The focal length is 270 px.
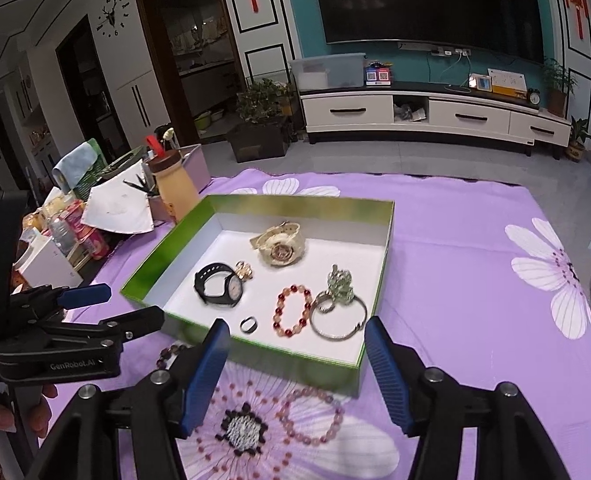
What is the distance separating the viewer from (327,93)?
1.57 metres

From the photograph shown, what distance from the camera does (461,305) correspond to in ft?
0.84

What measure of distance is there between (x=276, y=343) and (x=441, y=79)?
6.873 feet

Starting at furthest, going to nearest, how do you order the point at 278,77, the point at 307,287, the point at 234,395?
the point at 278,77
the point at 307,287
the point at 234,395

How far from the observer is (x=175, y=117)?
237.3 cm

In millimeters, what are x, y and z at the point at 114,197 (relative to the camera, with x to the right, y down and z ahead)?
(-393, -98, 491)

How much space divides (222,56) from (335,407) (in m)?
4.36

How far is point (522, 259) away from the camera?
0.906 ft

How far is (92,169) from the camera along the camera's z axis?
565 mm

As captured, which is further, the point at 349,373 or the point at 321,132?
the point at 321,132

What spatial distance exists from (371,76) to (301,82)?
0.46 m

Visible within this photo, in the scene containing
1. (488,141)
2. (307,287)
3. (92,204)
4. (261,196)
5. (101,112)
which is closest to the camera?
(307,287)

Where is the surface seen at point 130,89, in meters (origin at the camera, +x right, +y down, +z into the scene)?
(-1.757, -1.630, 2.174)

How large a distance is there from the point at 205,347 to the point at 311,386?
0.17 metres

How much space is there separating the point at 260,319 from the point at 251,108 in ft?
6.24

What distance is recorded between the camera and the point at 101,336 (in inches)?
4.73

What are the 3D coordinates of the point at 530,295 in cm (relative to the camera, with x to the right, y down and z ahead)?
(28.6, 6.3, 23.4)

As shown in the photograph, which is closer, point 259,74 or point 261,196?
point 261,196

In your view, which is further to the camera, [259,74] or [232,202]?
[259,74]

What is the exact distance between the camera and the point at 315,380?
0.681 ft

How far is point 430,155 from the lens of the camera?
1.50 meters

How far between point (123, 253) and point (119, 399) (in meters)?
0.49

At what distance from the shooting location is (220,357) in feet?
0.34
